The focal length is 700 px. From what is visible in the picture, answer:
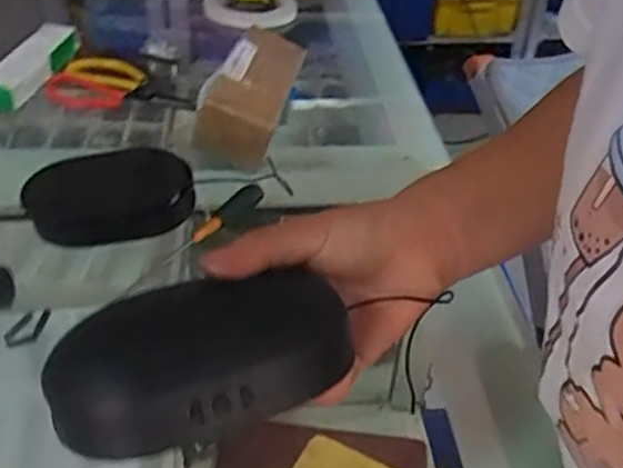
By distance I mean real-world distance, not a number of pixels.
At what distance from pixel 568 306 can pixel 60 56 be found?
613mm

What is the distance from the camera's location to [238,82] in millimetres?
595

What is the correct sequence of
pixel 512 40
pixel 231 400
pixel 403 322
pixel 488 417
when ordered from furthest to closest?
pixel 512 40
pixel 488 417
pixel 403 322
pixel 231 400

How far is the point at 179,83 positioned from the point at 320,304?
737 mm

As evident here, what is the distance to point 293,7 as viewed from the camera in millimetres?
877

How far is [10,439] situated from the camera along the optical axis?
20.48 inches

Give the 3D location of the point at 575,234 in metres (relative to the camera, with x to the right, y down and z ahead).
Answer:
(0.104, 0.000, 0.273)

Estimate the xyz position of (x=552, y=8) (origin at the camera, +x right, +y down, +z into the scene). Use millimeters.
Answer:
(806, -754, 2312)

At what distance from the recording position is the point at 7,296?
0.470 metres

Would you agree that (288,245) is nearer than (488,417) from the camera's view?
Yes

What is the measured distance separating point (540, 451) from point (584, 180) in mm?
211

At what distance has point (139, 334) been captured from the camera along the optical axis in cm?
27.3

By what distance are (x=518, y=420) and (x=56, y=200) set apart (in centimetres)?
33.9

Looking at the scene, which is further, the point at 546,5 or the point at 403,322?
the point at 546,5

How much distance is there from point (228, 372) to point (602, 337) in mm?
138

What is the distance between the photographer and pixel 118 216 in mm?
477

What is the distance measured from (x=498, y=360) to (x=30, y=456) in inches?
13.44

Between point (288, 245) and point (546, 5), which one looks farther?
point (546, 5)

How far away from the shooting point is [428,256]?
319 mm

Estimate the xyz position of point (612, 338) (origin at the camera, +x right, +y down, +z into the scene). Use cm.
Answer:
(10.8, 3.7, 25.0)

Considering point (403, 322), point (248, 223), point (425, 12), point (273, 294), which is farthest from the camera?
point (425, 12)

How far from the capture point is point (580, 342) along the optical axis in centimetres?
27.5

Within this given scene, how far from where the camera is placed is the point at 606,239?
25.5 centimetres
